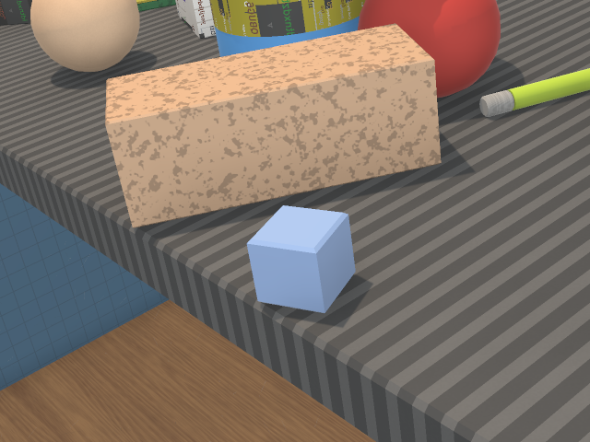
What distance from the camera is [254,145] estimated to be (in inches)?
14.08

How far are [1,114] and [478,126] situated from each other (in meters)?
0.28

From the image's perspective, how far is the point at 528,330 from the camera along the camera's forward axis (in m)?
0.27

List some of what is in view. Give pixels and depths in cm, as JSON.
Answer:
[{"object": "block", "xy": [302, 258], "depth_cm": 28.4}]

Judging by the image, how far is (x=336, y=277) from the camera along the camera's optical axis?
0.30 m

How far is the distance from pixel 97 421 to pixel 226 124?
3.496 feet

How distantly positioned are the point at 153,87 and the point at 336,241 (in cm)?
12.4

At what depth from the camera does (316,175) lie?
0.37m

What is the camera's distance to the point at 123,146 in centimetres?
34.8

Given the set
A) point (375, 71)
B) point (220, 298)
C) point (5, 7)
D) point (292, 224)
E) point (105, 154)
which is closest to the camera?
point (292, 224)

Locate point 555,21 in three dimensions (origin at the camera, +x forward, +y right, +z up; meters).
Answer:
(0.519, 0.155, 0.119)

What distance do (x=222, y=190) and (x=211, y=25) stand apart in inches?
9.98

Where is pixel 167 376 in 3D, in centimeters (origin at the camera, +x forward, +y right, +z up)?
(139.4, -20.4, -24.8)

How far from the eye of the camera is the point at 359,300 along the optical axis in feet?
0.98

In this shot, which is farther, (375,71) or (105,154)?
(105,154)

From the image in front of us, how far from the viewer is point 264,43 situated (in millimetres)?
441

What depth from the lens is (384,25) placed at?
0.41 m
